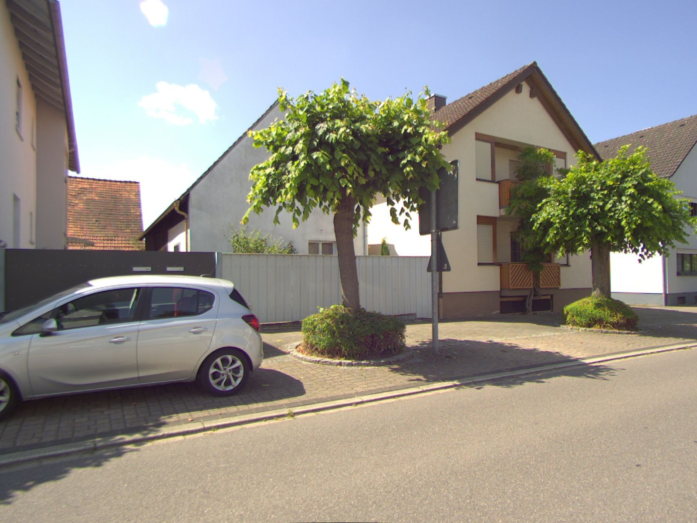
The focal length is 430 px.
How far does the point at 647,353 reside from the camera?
841cm

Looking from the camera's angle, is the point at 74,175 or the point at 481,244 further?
the point at 74,175

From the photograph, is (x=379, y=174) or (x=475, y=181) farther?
(x=475, y=181)

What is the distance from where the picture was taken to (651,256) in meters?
21.9

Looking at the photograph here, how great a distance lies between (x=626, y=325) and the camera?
11.9 meters

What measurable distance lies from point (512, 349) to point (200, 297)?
6139mm

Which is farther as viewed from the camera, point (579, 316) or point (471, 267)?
point (471, 267)

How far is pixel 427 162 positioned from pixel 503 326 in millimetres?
5678

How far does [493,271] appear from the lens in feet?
49.8

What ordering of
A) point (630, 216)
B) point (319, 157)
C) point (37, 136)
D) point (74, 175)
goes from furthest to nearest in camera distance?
1. point (74, 175)
2. point (37, 136)
3. point (630, 216)
4. point (319, 157)

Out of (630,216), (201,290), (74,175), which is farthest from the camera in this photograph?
(74,175)

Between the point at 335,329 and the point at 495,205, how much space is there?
979 cm

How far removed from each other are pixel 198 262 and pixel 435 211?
565 centimetres

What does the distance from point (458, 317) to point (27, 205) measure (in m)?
13.6

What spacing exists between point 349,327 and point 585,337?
614 cm

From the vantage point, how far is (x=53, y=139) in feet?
46.4

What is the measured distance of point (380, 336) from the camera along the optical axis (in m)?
7.83

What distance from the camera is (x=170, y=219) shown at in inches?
605

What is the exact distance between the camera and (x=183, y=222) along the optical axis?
12.7 m

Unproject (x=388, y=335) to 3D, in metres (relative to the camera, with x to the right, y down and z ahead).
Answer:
(0.73, 1.31, 7.92)

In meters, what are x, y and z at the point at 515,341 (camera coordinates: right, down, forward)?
(3.67, 1.70, 9.49)

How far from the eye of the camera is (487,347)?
867 cm

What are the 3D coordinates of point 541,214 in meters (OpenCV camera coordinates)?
(5.92, -1.39, 13.23)
